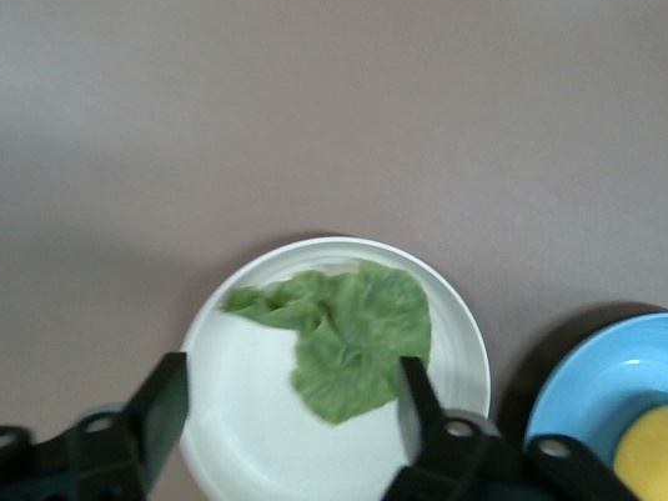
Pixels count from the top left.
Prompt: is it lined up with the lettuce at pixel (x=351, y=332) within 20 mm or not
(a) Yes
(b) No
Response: b

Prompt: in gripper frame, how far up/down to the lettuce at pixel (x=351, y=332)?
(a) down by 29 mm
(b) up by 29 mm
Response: a

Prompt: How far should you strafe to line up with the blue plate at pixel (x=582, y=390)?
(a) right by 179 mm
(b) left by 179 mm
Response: a

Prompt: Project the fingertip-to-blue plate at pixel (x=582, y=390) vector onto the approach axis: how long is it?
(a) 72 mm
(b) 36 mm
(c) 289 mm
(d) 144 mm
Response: d

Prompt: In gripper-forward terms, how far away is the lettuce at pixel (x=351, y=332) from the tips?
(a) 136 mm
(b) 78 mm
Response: a

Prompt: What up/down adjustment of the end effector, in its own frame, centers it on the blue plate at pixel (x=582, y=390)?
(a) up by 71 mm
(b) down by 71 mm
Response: b

